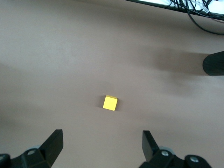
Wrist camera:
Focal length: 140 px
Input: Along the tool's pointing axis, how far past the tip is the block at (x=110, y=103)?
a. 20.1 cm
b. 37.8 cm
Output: b
